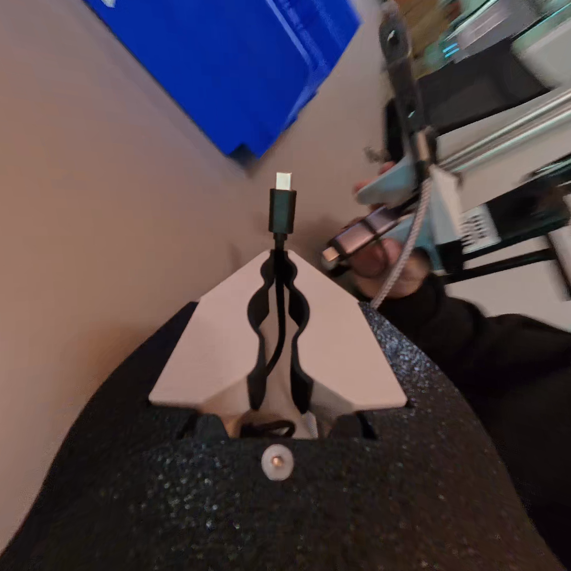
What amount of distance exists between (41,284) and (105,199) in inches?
2.32

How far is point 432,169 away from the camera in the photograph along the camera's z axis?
134mm

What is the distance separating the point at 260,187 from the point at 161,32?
0.407 feet

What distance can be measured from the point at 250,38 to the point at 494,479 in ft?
0.721

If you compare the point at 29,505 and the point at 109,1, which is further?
the point at 109,1

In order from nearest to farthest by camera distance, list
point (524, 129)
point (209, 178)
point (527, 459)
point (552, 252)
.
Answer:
point (209, 178)
point (527, 459)
point (552, 252)
point (524, 129)

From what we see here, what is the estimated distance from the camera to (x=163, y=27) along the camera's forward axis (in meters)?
0.167

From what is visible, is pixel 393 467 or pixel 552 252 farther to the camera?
pixel 552 252

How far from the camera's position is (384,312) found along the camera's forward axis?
307 mm

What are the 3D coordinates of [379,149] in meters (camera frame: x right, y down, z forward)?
(0.191, -0.280, 0.543)

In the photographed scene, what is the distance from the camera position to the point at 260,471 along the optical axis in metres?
0.049

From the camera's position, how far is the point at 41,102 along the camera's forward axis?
141 millimetres

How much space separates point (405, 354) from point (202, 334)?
0.061 metres

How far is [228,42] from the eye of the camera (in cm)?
16.0

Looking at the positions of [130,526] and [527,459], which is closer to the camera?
[130,526]

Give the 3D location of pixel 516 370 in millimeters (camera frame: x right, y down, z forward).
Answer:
(319, 117, 377)

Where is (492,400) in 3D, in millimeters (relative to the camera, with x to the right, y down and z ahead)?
(276, 153, 364)

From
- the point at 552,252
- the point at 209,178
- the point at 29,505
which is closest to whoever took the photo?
the point at 29,505

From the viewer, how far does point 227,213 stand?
8.45 inches

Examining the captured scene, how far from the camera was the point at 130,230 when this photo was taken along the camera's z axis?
6.22 inches

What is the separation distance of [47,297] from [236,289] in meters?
0.097

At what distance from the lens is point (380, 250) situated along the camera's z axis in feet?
0.677

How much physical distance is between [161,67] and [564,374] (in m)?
0.559
